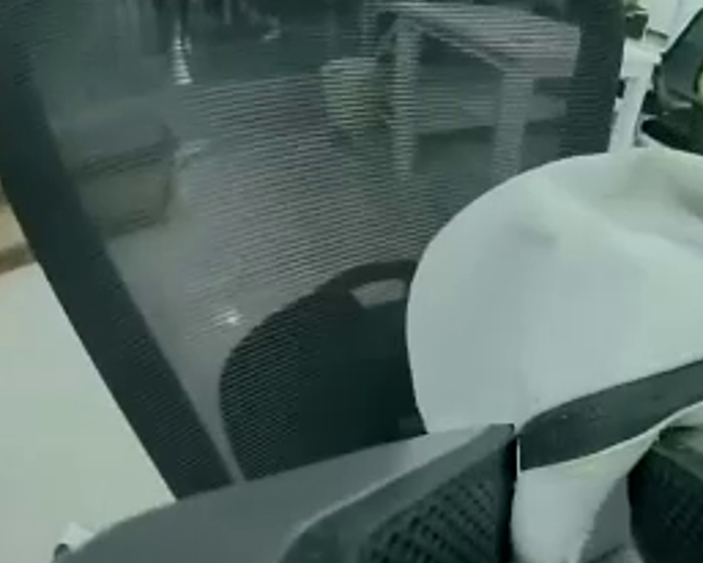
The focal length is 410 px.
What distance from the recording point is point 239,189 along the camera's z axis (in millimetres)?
326

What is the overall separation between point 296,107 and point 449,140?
4.80 inches

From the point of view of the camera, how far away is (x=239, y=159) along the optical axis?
315 millimetres

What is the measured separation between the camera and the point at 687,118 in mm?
1219

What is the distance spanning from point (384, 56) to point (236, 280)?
204 millimetres

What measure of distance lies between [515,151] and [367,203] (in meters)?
0.137

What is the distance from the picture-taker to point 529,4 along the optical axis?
0.279 m

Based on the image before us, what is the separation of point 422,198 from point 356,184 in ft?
0.182

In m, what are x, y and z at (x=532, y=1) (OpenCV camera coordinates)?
(0.128, -0.236, 0.278)

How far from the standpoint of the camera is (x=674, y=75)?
1.386 m

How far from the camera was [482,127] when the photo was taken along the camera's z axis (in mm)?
325

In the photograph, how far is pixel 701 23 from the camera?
1.156 meters

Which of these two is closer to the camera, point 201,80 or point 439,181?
point 201,80

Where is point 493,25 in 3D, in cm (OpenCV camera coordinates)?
(9.7, -20.7, 28.7)

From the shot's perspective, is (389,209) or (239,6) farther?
(389,209)

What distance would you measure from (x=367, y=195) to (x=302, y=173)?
0.053m

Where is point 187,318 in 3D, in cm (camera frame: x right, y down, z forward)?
(-13.1, 3.0, 36.3)

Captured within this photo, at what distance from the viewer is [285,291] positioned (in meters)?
0.369

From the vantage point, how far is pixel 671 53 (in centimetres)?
130.1

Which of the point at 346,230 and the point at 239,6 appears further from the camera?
the point at 346,230

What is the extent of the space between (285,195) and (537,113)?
0.222m
